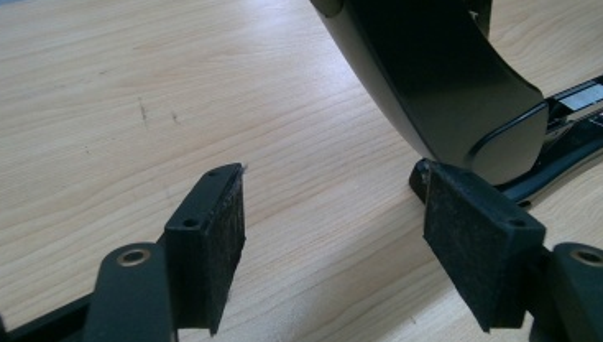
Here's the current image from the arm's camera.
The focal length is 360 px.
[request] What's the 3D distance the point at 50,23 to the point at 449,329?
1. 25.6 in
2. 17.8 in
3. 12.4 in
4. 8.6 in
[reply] 2
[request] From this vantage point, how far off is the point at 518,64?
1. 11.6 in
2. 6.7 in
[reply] 1
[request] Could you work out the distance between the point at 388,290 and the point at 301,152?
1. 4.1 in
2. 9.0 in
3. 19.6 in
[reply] 1
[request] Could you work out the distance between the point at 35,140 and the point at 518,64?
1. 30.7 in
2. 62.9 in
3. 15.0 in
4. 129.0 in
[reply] 3
